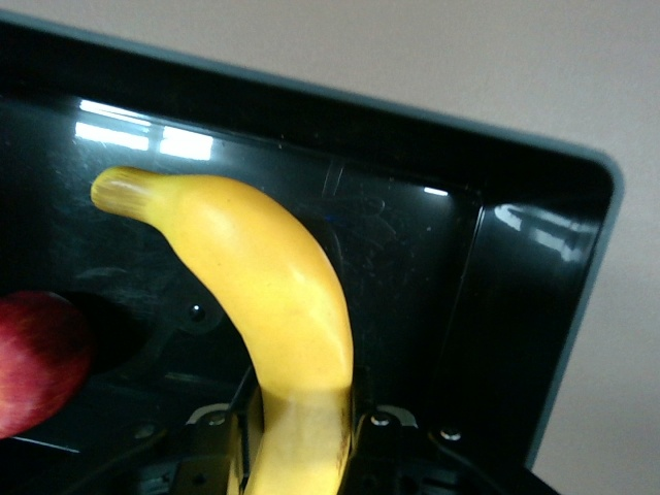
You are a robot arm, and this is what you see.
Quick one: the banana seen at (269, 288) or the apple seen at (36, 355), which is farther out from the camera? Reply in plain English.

Out of the apple seen at (36, 355) and the banana seen at (269, 288), the one further from the camera is the apple.

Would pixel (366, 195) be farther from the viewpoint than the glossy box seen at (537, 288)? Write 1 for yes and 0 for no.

1

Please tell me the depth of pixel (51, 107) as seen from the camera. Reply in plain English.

The z-distance from the camera to pixel (51, 107) is 22.8cm.

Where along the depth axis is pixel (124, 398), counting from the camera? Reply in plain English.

The scene depth at pixel (124, 398) is 24.9cm.

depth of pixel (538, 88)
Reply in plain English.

The distance from the camera to pixel (538, 88) comes out to 22.1cm.

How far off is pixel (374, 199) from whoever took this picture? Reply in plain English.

Pixel (374, 199) is at a depth of 22.9cm.

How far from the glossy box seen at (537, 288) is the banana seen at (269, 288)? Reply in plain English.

distance from the banana seen at (269, 288) to the glossy box seen at (537, 288) is roughly 11.0cm

